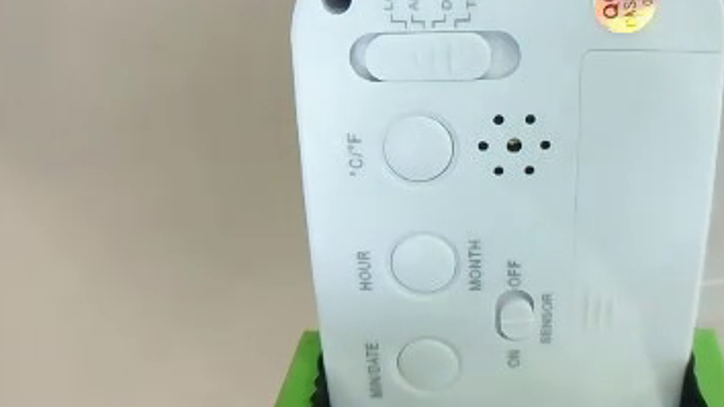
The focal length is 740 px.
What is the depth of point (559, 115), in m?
0.106
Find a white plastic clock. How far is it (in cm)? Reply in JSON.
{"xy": [512, 78], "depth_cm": 10.4}
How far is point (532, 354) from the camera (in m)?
0.120
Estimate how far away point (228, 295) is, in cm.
37.8
